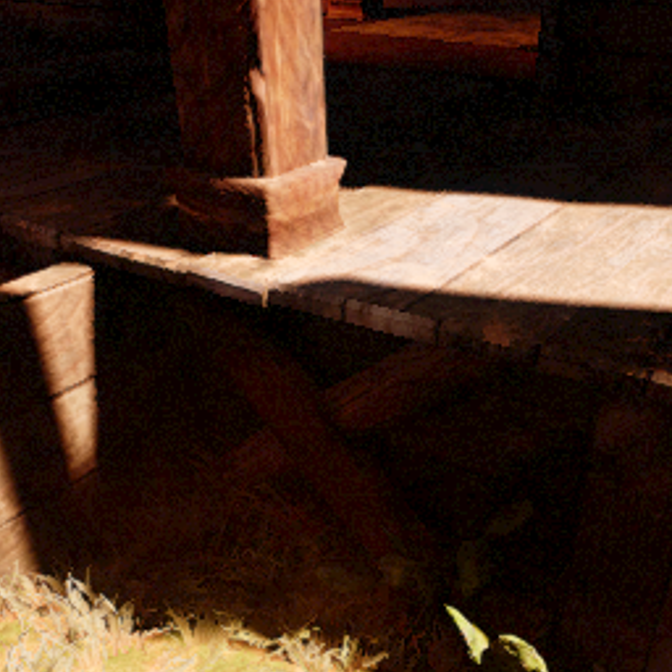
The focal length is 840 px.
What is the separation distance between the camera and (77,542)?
2.72 m

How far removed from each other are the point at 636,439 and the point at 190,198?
4.55 ft

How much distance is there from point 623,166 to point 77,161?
2021 mm

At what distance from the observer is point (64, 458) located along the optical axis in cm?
262

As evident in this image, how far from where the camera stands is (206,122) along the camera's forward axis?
2.42 metres

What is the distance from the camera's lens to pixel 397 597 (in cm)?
241

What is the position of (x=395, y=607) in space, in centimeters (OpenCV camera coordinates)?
(18, 82, 240)

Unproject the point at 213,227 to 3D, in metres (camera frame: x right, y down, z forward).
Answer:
(-0.33, -0.27, 2.50)

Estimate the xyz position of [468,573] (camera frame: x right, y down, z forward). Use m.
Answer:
(0.39, 0.70, 2.34)

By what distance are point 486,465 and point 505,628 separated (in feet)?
1.62

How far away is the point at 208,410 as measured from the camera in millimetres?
3031

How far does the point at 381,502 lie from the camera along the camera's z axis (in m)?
2.46

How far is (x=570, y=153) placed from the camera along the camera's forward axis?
348 centimetres

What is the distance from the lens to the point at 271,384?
252cm

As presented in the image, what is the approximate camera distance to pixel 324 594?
2.37 m

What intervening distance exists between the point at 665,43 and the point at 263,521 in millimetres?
3068
